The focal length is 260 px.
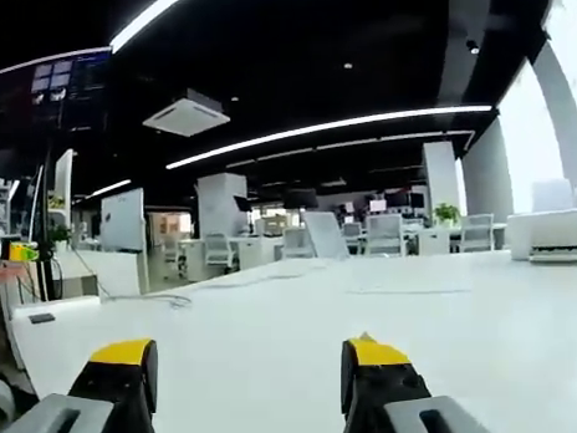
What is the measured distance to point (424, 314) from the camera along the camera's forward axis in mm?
375

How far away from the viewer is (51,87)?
0.545m

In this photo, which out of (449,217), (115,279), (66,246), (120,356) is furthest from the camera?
(449,217)

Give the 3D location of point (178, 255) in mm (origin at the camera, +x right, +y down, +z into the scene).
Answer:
(-2000, 720, 4463)

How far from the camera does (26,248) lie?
0.739 feet

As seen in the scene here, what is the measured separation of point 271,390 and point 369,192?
5.428 meters

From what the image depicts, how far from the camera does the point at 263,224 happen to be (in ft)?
15.956

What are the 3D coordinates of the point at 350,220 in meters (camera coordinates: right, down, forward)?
(1.278, 0.085, 5.336)

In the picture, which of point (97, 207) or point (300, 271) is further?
point (97, 207)

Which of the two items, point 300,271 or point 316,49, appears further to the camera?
point 316,49

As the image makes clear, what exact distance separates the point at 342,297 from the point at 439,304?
0.690 feet

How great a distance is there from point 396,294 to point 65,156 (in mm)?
3775

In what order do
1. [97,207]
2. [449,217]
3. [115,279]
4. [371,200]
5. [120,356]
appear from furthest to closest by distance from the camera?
[371,200] → [97,207] → [449,217] → [115,279] → [120,356]

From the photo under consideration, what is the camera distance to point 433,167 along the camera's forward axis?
4.872 metres

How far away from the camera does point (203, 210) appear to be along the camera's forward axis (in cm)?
480.0

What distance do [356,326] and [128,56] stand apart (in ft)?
9.726

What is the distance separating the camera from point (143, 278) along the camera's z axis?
6.864 feet

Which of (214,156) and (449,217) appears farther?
(214,156)

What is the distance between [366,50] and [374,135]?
95.70 inches

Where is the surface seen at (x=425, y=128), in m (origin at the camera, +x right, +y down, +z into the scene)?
(2.750, -1.701, 4.453)

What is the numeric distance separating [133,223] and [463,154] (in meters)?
6.167

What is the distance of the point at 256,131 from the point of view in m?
4.304

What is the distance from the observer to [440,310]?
0.380 meters
